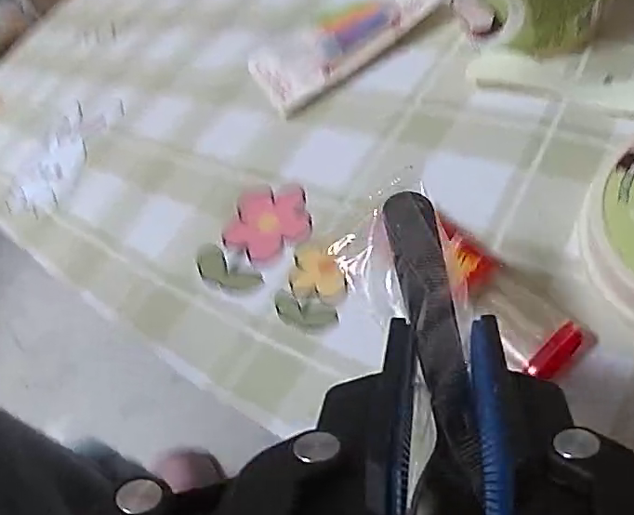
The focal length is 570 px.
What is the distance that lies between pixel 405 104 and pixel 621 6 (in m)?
0.125

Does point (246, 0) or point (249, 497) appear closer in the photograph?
point (249, 497)

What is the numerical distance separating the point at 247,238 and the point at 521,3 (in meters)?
0.153

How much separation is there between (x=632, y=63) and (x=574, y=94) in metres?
0.035

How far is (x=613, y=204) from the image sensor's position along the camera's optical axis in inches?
6.45

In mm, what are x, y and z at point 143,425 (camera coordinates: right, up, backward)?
(-276, -259, -837)

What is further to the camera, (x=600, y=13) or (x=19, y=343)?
(x=19, y=343)

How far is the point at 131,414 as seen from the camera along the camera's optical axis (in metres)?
0.857

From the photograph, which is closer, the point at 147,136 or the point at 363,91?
the point at 363,91

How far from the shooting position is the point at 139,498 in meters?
0.073

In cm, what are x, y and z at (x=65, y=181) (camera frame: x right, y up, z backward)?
(-16.1, 4.3, -33.7)

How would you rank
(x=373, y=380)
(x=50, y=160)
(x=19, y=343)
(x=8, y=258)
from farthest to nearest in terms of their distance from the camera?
1. (x=8, y=258)
2. (x=19, y=343)
3. (x=50, y=160)
4. (x=373, y=380)

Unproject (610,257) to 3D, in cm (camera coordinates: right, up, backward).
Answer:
(8.8, -0.1, -15.7)

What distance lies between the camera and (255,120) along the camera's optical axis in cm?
29.1

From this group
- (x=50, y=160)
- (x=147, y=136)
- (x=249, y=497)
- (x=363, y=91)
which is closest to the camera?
(x=249, y=497)

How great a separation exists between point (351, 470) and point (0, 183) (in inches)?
15.48

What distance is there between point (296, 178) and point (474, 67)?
0.095 meters

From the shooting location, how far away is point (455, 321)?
0.119 meters

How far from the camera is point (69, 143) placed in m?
0.364

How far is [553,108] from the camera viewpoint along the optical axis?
0.716ft

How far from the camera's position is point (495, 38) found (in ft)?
0.771

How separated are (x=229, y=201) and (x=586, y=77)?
6.72 inches

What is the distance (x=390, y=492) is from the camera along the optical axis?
76 millimetres
